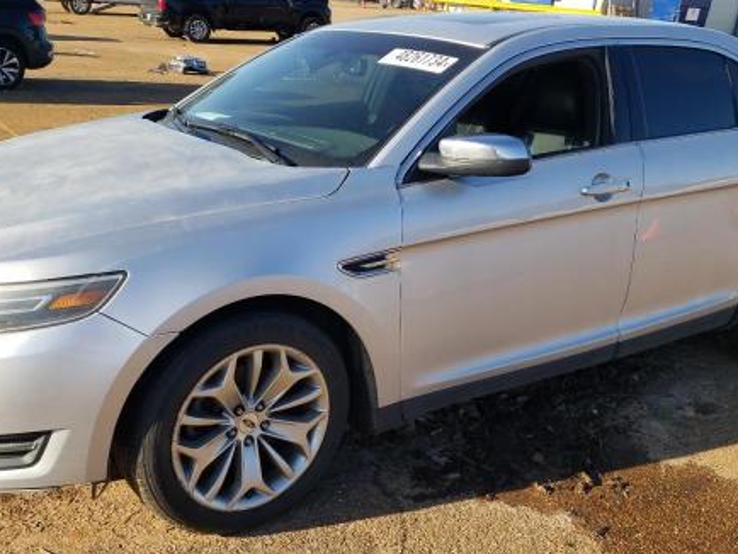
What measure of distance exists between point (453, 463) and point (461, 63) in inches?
62.4

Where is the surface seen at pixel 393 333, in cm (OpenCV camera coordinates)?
(9, 20, 313)

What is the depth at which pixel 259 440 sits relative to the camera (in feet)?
9.87

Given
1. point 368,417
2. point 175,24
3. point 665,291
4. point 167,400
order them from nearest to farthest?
1. point 167,400
2. point 368,417
3. point 665,291
4. point 175,24

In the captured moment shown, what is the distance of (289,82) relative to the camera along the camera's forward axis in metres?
3.96

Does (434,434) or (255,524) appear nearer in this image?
(255,524)

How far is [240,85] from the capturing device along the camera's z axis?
4131mm

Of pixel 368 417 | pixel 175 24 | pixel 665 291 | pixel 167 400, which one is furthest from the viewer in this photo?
pixel 175 24

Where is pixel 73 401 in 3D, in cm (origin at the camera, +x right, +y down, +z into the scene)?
(-86, 36, 256)

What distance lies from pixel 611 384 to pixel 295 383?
2023 millimetres

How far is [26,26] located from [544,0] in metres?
36.5

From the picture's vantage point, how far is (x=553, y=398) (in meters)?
4.19

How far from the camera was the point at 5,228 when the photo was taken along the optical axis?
2.70 meters

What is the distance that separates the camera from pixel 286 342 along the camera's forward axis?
290cm

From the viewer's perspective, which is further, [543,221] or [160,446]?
[543,221]

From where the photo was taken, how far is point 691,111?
13.3 ft

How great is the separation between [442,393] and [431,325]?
12.6 inches

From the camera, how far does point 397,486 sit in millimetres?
3385

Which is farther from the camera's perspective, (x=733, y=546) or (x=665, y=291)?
(x=665, y=291)

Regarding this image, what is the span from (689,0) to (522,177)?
114 feet

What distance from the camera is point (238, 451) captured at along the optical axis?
2969 millimetres

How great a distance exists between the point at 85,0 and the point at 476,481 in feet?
111

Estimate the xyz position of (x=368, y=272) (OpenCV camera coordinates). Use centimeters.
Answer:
(0, -1, 300)
